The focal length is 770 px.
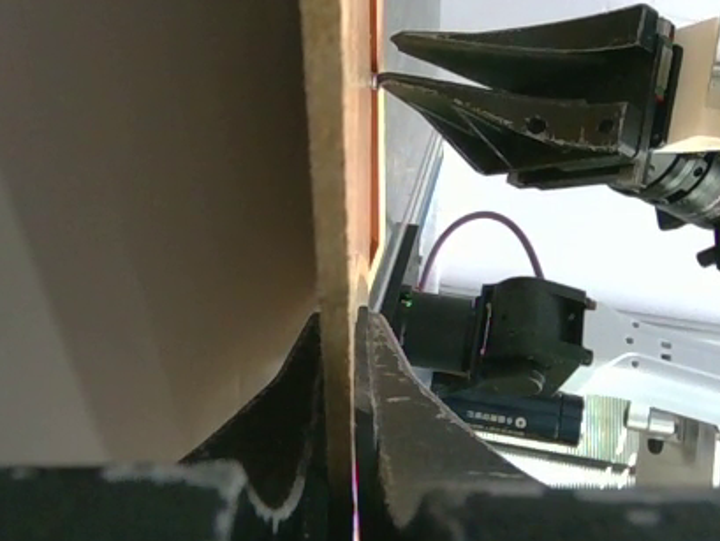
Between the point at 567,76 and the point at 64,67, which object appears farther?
the point at 567,76

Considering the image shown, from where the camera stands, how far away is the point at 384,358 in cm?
11.8

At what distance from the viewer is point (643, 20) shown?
332 mm

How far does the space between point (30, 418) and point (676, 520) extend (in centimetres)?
15.9

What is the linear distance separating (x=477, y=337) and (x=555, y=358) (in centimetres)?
6.3

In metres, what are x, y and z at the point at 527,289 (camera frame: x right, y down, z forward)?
(0.130, 0.015, 0.597)

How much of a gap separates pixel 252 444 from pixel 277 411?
11mm

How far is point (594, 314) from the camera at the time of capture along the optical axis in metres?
0.595

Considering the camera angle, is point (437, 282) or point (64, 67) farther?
point (437, 282)

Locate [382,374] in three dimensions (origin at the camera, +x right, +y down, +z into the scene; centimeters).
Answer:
(0.3, 1.5, 11.0)

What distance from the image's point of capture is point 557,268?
0.948 m

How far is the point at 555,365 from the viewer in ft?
1.872

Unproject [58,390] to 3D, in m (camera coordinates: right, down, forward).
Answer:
(-0.069, 0.027, 0.175)

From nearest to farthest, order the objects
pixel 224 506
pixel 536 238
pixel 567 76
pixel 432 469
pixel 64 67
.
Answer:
pixel 224 506 < pixel 432 469 < pixel 64 67 < pixel 567 76 < pixel 536 238

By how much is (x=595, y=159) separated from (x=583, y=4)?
1.406 ft

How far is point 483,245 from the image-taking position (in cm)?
95.2

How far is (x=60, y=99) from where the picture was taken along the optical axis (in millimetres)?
159

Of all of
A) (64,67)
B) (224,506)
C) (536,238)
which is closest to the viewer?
(224,506)

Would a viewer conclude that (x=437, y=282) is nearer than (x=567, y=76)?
No

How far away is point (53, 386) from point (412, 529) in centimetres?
15.1

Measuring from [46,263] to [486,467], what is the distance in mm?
120

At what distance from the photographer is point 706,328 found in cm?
95.4

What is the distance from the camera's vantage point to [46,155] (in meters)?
0.157
